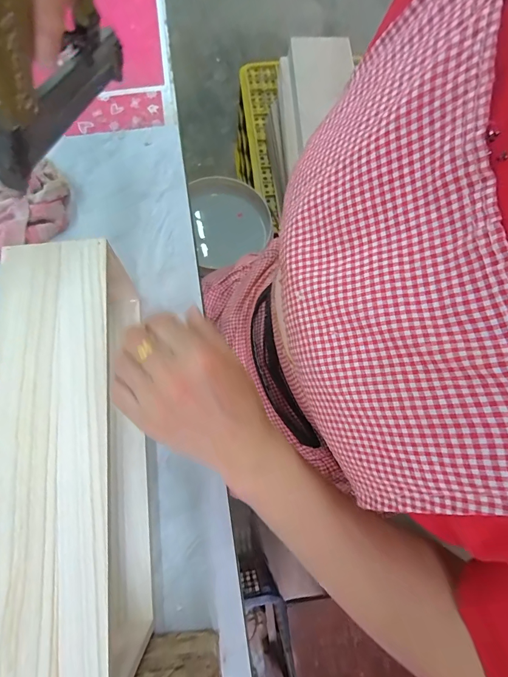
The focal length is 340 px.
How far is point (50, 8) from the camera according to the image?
0.204m

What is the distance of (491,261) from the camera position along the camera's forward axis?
0.473 ft

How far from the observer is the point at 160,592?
0.314 metres

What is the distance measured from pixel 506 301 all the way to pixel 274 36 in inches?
86.38

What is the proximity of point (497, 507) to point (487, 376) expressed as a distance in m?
0.051

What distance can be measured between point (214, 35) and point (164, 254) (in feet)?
5.761

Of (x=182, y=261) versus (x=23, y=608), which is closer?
(x=23, y=608)

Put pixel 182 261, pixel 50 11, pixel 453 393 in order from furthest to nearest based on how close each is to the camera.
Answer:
pixel 182 261 > pixel 50 11 > pixel 453 393

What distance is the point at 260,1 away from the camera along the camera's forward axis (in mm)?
1654

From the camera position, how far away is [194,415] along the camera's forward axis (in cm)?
22.8

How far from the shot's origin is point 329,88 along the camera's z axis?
2.328ft

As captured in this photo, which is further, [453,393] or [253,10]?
[253,10]

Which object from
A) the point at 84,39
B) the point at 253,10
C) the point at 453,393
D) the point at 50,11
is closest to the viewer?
the point at 453,393

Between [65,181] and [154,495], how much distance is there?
0.402 m

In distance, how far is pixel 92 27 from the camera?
29.4 centimetres

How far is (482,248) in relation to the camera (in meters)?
0.147

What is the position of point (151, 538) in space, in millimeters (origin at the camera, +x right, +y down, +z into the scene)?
(-104, 201, 329)

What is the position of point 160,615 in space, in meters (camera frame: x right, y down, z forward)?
(-0.089, 0.262, 0.307)

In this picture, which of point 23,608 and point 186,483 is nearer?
point 23,608

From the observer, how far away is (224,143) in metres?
1.330

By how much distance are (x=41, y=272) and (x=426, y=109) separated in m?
0.278

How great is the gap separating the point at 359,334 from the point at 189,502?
0.271m

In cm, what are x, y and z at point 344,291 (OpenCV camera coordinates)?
(4.6, -2.4, 18.3)
